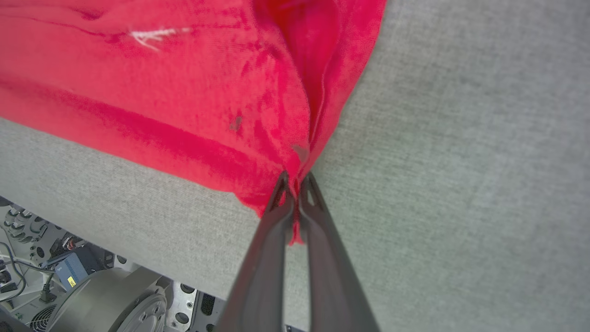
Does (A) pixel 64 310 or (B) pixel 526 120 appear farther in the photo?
(A) pixel 64 310

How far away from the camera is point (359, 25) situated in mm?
82

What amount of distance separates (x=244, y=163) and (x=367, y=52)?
6.8 cm

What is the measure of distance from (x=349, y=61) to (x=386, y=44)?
1.6cm

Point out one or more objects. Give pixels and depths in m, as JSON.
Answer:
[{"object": "red cloth", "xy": [185, 92], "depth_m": 0.099}]

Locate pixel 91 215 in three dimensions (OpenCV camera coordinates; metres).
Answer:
(-0.135, 0.035, 0.147)

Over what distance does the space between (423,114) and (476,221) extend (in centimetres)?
5.3

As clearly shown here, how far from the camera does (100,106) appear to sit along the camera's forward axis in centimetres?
11.2

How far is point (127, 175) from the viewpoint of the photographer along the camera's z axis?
12.5 cm

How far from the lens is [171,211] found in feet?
0.41

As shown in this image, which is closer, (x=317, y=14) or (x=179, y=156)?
(x=317, y=14)

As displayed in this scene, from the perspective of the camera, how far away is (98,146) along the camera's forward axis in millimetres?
119

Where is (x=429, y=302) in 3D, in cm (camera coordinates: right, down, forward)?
(6.8, 7.0, 11.0)

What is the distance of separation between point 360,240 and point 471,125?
0.07 metres

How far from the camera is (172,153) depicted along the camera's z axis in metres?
0.11

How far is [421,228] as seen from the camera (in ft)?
0.33

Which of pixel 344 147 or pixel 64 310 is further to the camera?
pixel 64 310

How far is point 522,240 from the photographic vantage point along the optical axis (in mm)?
93
